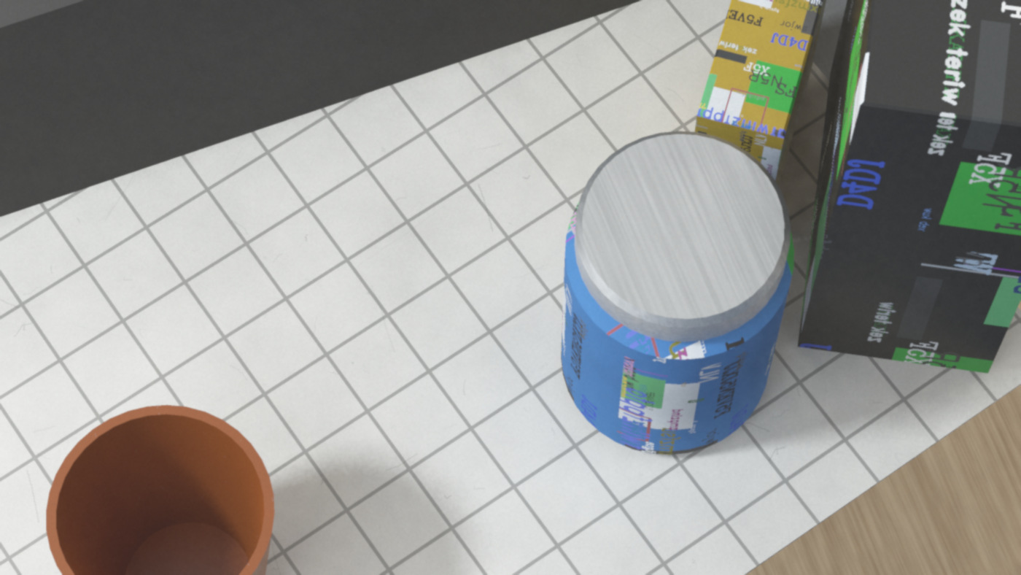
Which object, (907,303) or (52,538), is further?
(907,303)

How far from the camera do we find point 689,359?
31.40 inches

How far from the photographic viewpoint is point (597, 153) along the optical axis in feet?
3.031

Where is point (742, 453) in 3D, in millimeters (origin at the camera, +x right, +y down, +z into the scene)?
(75, 54, 882)

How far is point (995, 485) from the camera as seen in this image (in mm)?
1646

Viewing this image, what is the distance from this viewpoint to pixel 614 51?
93.9 cm

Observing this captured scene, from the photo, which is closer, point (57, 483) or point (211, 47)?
point (57, 483)

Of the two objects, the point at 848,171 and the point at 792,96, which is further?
the point at 792,96

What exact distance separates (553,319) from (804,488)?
0.100 m

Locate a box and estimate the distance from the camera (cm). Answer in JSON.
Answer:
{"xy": [761, 76], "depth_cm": 84.2}

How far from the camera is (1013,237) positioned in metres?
0.793

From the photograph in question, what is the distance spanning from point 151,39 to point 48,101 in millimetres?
41

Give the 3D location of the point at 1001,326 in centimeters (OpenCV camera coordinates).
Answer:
(15.5, 1.2, 85.4)

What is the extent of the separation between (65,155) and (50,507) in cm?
14.7

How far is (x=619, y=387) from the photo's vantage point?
832 millimetres

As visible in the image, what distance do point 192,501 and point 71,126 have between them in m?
0.129

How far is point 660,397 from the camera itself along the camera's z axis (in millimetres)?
828

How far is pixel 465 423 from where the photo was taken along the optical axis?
0.886m
